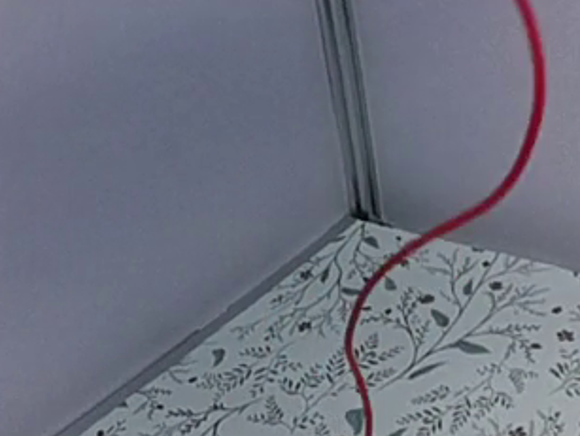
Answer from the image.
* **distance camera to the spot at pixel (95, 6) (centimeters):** 52
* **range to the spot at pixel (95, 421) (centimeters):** 58
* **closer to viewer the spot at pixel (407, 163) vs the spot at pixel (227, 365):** spot at pixel (227, 365)
